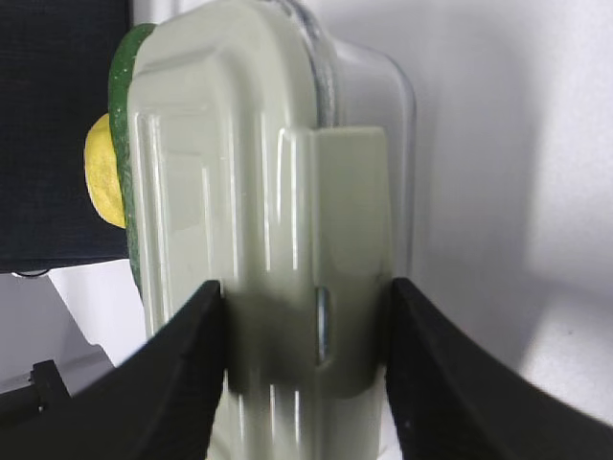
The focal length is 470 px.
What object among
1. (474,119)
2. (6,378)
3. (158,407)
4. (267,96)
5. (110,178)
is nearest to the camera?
(158,407)

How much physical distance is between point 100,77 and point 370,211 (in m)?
0.257

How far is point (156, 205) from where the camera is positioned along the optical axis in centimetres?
14.1

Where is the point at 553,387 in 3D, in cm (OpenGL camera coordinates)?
(6.4, -4.6, -12.5)

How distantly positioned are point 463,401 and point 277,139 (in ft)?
0.179

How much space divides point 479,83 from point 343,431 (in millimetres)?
97

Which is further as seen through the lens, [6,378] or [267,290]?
[6,378]

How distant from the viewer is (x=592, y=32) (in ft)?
0.354

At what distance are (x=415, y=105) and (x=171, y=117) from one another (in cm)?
7.4

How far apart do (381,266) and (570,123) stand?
6.0 centimetres

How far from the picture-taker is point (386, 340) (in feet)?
0.360

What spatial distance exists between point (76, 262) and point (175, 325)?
0.283m

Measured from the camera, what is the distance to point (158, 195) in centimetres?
13.9

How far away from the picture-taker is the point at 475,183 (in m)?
0.136

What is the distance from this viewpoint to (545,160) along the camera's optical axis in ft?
0.393

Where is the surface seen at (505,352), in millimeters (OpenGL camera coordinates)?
(56, -40, -135)

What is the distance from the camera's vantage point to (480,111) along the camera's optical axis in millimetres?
132

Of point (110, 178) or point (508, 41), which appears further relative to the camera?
point (110, 178)

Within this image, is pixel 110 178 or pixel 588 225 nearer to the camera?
pixel 588 225

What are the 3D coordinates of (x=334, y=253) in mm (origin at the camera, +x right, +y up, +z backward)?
(5, -8, -92)

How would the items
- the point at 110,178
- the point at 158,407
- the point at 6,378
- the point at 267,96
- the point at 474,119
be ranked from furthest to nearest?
the point at 6,378 > the point at 110,178 > the point at 474,119 > the point at 267,96 > the point at 158,407

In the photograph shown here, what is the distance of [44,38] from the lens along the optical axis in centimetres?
26.8

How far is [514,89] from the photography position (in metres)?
0.124
